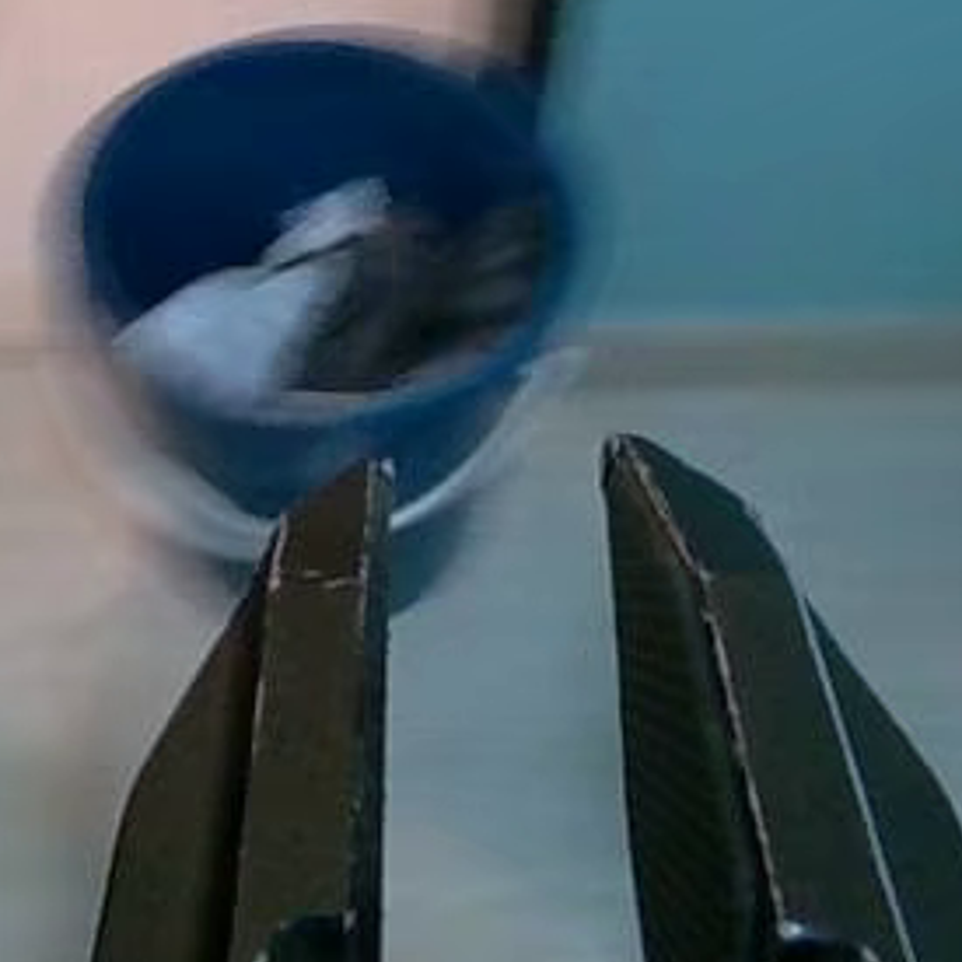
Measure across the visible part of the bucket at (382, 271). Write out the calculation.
Physical size ≈ 26.6 cm
Edge pixels: (74, 316), (576, 244)
Apparent size = √((576 − 74)² + (316 − 244)²) = 507 px
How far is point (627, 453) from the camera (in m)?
0.101
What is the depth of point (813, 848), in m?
0.070
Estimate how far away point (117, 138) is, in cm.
80.5
